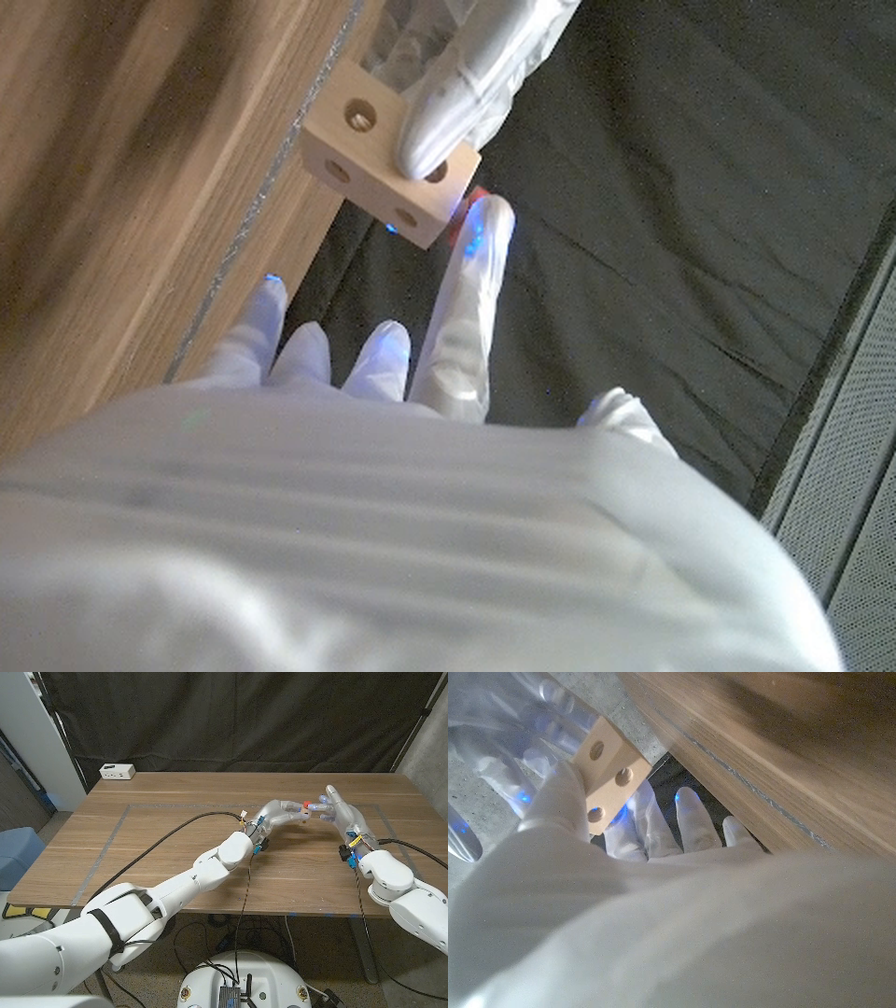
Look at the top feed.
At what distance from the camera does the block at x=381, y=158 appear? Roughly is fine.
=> 13 centimetres.
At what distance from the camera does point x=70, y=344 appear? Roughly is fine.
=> 21 centimetres.
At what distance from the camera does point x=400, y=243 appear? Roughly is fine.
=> 64 centimetres.
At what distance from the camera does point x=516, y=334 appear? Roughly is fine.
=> 67 centimetres.
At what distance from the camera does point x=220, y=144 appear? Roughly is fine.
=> 27 centimetres.
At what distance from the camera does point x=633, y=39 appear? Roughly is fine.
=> 72 centimetres.
